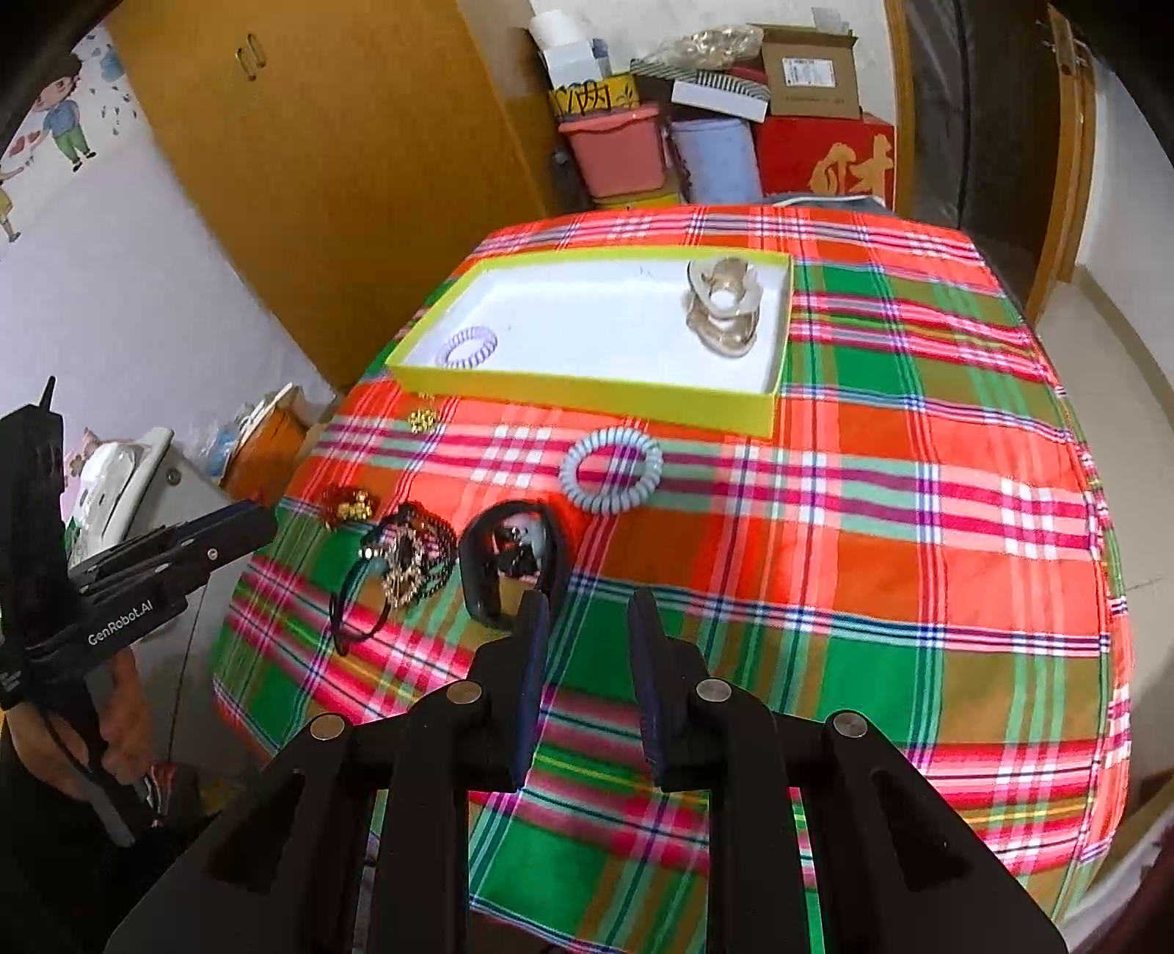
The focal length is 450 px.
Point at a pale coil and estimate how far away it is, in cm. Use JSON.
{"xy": [611, 470], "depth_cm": 24.1}
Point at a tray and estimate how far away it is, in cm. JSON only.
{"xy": [588, 385], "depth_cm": 24.5}
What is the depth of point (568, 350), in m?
0.308
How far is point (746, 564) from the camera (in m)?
0.192
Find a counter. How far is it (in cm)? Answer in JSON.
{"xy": [881, 514], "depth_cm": 18.3}
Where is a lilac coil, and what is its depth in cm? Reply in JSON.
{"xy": [468, 347], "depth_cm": 34.3}
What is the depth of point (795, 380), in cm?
24.3
